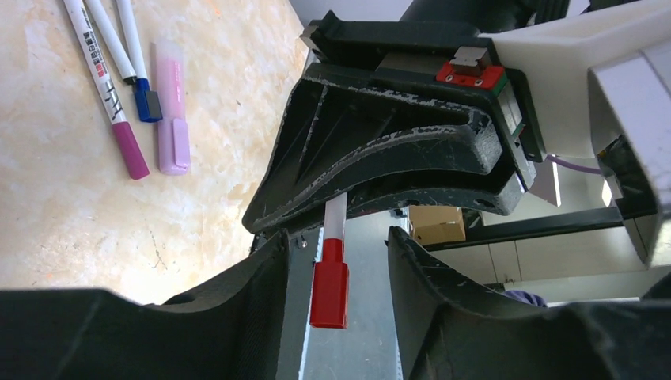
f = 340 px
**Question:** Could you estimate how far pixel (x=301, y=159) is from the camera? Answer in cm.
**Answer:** 15.7 cm

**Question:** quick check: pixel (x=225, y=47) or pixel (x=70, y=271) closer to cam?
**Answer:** pixel (x=70, y=271)

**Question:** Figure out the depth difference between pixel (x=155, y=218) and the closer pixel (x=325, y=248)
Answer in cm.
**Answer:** 12.3 cm

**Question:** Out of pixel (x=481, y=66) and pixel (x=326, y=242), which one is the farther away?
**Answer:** pixel (x=326, y=242)

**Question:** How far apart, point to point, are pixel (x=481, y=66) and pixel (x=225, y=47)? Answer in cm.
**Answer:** 35.6 cm

